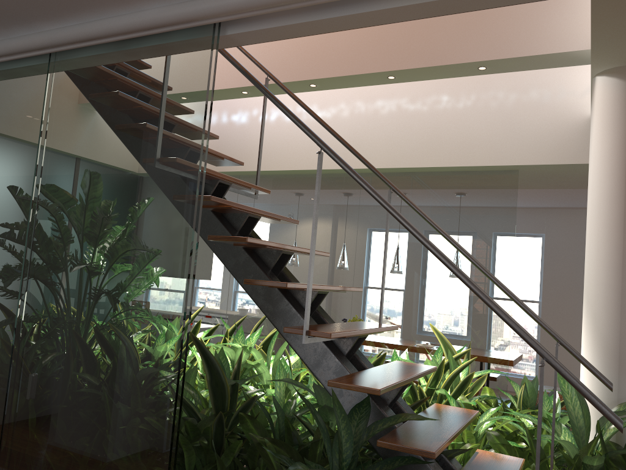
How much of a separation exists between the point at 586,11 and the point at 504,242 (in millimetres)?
1563

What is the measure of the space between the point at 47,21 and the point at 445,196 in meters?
2.83

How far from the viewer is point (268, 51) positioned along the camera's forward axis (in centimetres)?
383

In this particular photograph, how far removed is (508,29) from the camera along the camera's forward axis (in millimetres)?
3083

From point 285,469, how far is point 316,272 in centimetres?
273

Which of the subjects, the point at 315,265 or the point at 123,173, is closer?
the point at 123,173

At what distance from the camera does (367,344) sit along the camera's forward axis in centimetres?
421

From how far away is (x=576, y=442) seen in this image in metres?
2.51

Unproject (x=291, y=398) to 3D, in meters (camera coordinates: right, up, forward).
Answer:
(-0.10, -0.80, 2.65)

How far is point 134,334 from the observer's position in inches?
80.0

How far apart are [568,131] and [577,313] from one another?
491 centimetres

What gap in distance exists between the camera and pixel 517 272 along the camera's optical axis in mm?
8207

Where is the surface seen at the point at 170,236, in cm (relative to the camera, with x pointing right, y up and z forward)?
(-53, -1, 201)

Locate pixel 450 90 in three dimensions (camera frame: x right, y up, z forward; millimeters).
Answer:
(1013, 1063, 3984)

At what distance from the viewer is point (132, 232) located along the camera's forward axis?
6.88ft

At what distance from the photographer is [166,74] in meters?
2.11

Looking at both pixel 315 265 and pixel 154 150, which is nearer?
pixel 154 150

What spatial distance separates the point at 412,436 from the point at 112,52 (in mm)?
1918

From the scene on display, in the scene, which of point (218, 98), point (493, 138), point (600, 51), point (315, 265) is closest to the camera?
point (600, 51)

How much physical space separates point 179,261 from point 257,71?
226 cm

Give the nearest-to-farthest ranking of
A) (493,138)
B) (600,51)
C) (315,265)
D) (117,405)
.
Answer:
1. (117,405)
2. (600,51)
3. (493,138)
4. (315,265)

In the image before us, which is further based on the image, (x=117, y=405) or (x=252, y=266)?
(x=252, y=266)

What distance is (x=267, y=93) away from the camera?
2153mm
